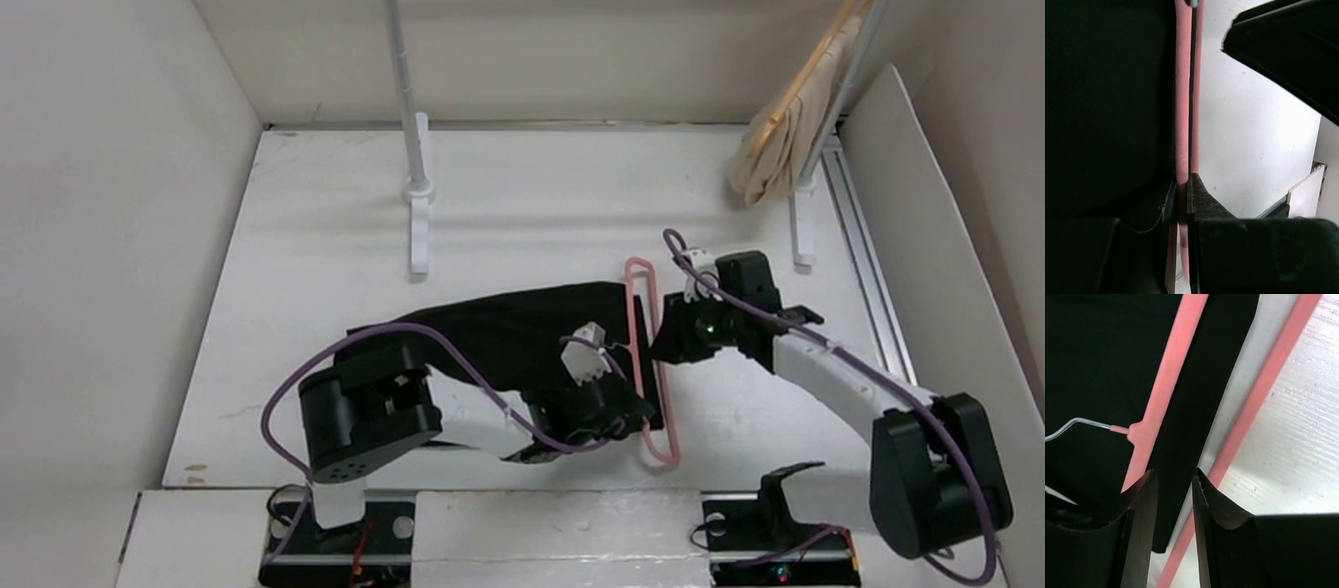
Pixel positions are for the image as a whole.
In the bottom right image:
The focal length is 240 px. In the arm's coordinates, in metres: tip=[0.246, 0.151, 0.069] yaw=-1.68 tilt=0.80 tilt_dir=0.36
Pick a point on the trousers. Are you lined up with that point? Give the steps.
Trousers: pixel (1213, 386)
Spot straight below the gripper: (1197, 460)
Error right in the picture ≈ 0.013 m
Error up in the picture ≈ 0.054 m
Picture right, in the arm's axes = (cos(yaw), sin(yaw)) = (cos(-1.68), sin(-1.68)) = (-0.109, -0.994)
Picture up, in the arm's axes = (-sin(yaw), cos(yaw)) = (0.994, -0.109)
Move = error right * picture right + error up * picture up = 0.013 * (-0.109, -0.994) + 0.054 * (0.994, -0.109) = (0.052, -0.019) m
Goal = tip + move = (0.246, 0.151) + (0.052, -0.019) = (0.298, 0.132) m
Distance to move = sqrt(0.052^2 + (-0.019)^2) = 0.055 m
Lined up (within 0.02 m)? 0.055 >= 0.02, so no
